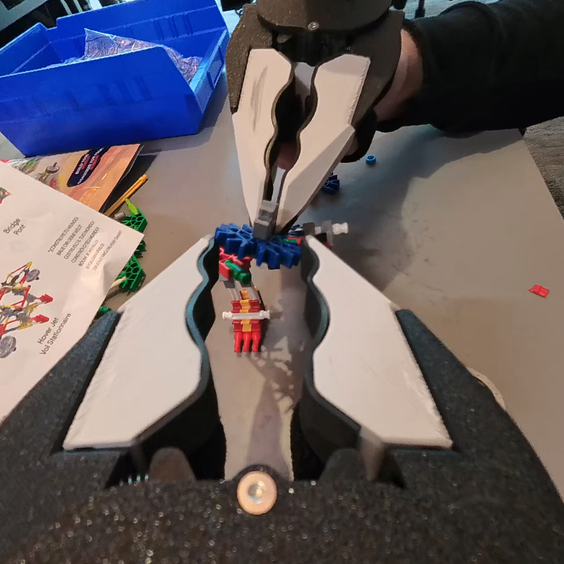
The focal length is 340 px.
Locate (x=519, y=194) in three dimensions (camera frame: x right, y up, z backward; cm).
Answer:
(18.6, 7.0, -27.9)

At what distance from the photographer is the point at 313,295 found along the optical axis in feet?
0.34

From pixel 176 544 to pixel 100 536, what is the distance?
0.01m

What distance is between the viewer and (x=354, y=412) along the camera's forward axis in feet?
0.23

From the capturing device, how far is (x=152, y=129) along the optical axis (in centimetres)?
41.0

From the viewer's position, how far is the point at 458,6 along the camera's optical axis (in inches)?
11.07

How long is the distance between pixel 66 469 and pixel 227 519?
30 millimetres

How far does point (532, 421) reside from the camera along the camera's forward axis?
185mm

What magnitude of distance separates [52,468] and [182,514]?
2.6cm

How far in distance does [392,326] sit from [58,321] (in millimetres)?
147

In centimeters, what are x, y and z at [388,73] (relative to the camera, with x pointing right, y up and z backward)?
(5.2, 10.4, -17.1)

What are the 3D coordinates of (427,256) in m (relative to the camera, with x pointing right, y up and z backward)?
(0.106, 0.019, -0.257)

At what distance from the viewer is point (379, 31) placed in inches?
6.96

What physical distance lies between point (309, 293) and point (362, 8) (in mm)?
164

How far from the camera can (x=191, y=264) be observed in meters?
0.11

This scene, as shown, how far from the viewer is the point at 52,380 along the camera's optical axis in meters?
0.07

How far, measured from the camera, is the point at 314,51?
0.19 meters
